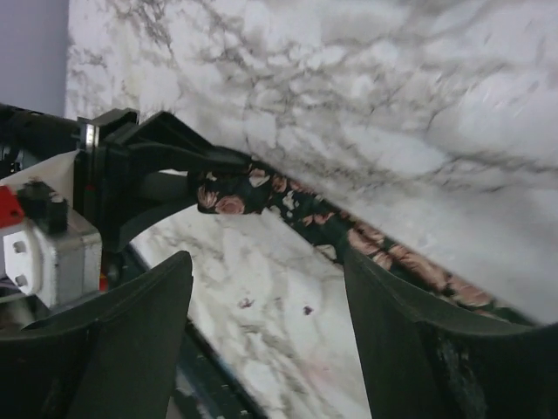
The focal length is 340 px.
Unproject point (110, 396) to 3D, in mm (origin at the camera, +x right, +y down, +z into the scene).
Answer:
(-38, 41, 76)

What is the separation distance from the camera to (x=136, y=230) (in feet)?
0.78

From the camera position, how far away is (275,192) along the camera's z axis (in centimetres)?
28.5

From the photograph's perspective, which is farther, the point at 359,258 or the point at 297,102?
the point at 297,102

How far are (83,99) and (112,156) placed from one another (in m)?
0.50

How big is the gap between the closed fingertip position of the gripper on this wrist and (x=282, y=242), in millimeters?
156

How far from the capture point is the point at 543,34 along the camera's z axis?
16.6 cm

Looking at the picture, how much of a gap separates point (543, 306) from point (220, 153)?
0.770ft

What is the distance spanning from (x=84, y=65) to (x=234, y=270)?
0.48 m

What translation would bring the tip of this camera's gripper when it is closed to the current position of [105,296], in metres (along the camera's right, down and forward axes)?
(-0.043, 0.004, -0.055)

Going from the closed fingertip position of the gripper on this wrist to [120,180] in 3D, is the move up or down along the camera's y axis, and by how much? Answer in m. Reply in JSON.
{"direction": "up", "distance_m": 0.038}

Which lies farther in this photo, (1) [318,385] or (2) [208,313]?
(2) [208,313]

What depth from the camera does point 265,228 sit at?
0.32 metres

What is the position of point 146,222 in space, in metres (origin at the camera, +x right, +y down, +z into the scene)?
(-0.098, 0.008, 0.247)

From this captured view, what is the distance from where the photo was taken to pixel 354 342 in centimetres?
26.3

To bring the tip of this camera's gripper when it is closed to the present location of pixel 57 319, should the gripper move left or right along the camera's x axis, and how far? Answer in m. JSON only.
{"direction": "left", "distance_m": 0.045}

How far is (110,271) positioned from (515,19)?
1.937 feet

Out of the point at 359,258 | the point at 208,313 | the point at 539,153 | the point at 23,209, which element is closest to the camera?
the point at 359,258

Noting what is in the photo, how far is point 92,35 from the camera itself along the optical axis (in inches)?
21.19

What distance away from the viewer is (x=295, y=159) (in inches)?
11.14

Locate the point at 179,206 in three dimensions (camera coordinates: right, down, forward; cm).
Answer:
(-8.1, -0.4, 27.0)

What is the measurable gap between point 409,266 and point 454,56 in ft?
0.43

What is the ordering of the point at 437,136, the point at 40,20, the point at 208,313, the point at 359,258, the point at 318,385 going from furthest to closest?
the point at 40,20
the point at 208,313
the point at 318,385
the point at 437,136
the point at 359,258

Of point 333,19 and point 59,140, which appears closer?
point 59,140

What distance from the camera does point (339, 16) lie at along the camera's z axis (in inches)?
9.46

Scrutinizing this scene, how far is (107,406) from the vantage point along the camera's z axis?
7.5 cm

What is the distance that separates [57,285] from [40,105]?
2.301 ft
